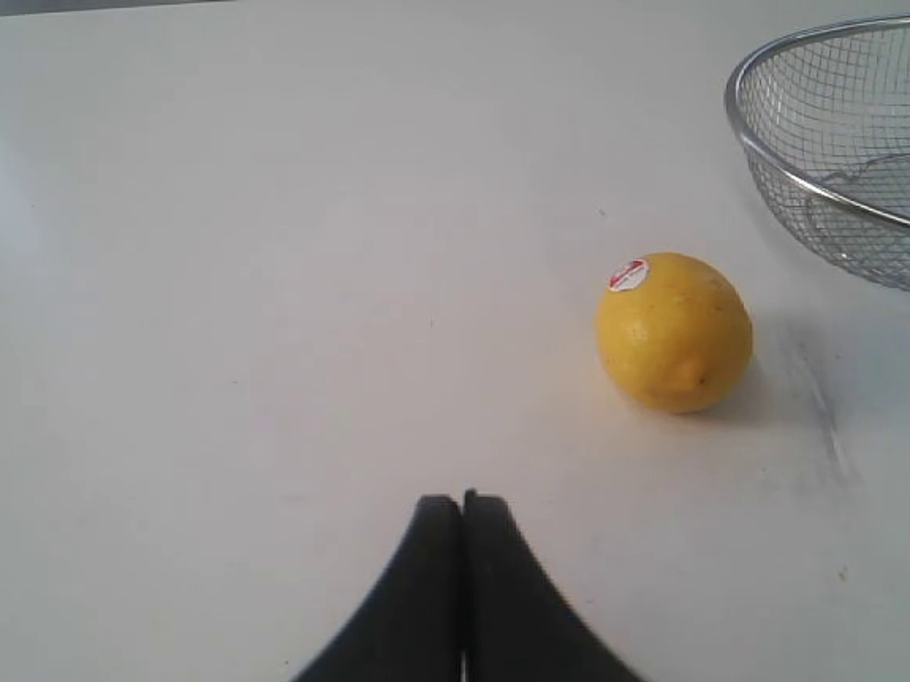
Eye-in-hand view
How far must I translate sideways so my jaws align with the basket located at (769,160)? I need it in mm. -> right 126
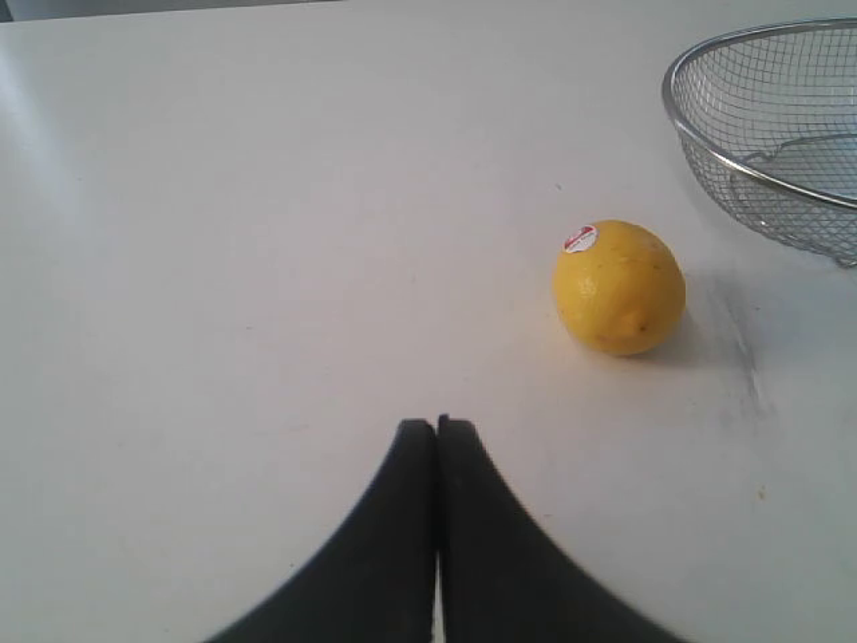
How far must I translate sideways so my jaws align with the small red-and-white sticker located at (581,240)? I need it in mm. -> right 66
